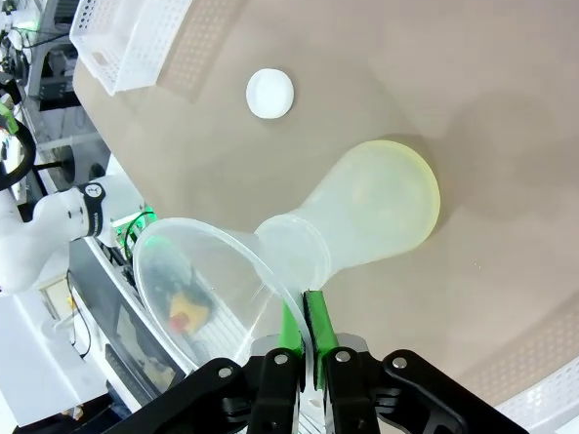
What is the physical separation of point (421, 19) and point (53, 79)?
67.32 inches

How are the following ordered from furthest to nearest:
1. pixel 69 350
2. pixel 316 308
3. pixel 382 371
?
pixel 69 350
pixel 316 308
pixel 382 371

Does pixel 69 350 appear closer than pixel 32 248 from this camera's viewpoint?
No

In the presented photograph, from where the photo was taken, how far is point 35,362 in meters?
0.89

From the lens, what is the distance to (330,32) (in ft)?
1.00

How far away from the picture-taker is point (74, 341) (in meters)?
1.05

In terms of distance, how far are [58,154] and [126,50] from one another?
10.290 ft

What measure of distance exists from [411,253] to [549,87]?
19.6 centimetres

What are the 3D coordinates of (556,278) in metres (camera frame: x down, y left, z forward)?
(0.053, -0.233, 0.243)

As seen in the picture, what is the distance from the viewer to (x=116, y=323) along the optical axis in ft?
3.11

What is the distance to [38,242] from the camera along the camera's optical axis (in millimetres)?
549

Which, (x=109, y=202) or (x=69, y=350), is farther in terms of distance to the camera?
(x=69, y=350)

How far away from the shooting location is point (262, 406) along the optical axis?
82mm

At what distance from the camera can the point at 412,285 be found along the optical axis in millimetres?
325

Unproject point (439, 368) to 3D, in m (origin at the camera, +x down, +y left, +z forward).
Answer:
(0.160, -0.159, 0.327)

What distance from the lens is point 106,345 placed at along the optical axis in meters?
1.07

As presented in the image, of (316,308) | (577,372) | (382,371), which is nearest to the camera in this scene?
(382,371)

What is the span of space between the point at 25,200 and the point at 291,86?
2613 mm

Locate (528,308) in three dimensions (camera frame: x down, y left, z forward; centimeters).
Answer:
(8.3, -21.8, 26.3)

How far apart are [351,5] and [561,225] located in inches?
10.71

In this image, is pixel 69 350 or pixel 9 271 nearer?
pixel 9 271

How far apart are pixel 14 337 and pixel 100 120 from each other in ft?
3.02

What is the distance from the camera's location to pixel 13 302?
1.04 metres
